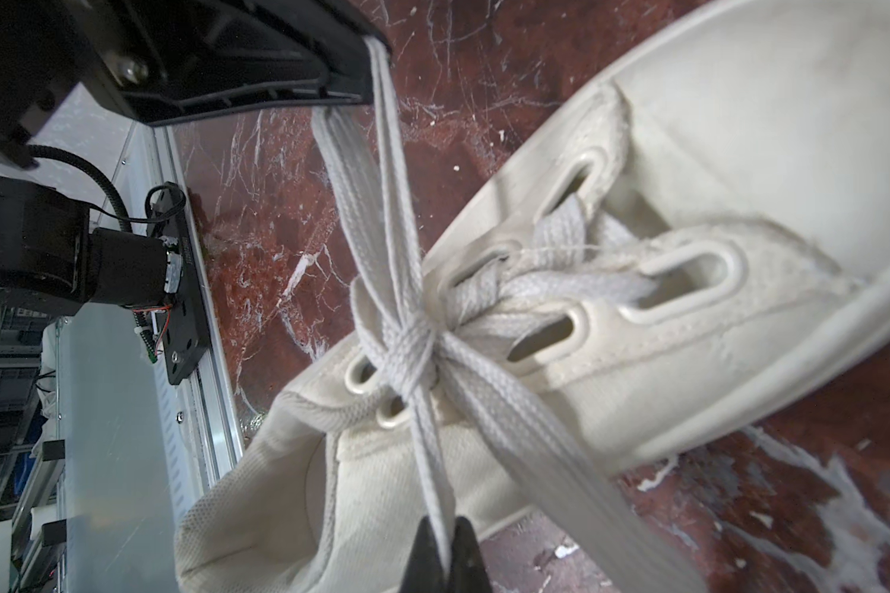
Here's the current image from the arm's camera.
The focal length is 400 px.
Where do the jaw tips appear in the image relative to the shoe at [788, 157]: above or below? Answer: below
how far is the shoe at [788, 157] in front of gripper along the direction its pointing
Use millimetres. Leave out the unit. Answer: 17
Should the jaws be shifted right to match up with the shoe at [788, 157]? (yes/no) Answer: yes
